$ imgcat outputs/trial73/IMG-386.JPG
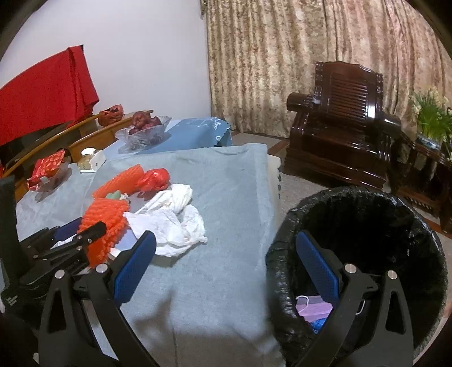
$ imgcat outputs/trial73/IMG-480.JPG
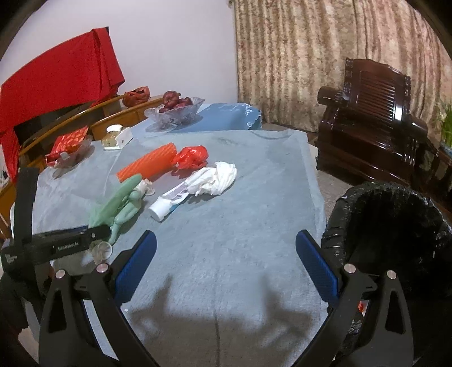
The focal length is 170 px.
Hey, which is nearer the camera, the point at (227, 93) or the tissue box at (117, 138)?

The tissue box at (117, 138)

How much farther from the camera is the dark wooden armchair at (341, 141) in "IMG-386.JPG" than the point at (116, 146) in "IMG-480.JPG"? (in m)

0.41 m

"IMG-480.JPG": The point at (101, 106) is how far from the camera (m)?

0.91 m

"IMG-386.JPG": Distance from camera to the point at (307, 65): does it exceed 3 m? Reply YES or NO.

NO

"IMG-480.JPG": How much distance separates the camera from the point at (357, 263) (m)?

0.29 m

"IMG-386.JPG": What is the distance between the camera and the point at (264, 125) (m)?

2.09 m

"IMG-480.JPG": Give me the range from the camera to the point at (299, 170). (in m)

0.28 m

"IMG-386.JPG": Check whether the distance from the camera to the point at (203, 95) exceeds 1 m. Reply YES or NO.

YES

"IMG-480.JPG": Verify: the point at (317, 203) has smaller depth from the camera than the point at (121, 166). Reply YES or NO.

YES

